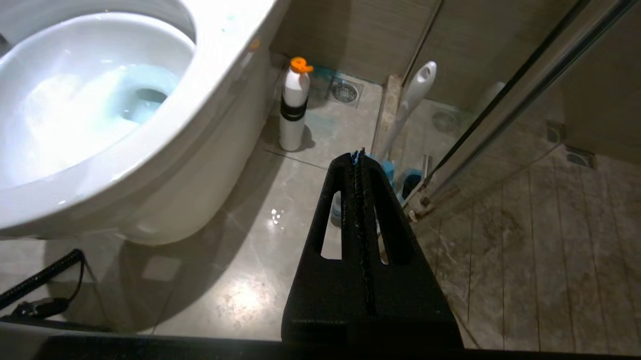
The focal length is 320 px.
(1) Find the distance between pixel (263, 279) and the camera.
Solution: Pixel (263, 279) sits about 70.6 cm away.
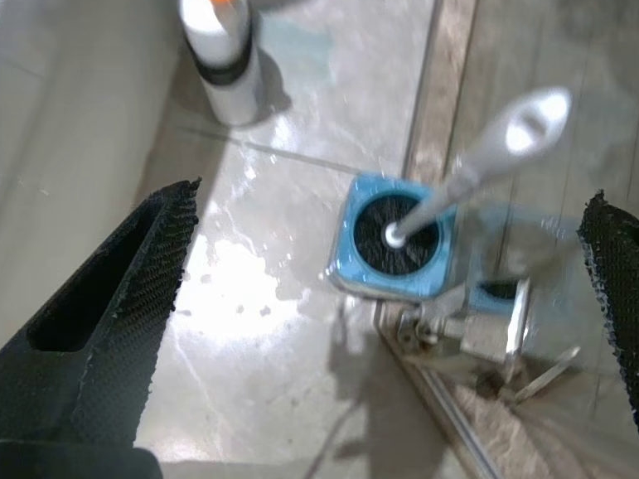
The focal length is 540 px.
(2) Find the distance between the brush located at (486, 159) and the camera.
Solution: The brush located at (486, 159) sits about 25.8 cm away.
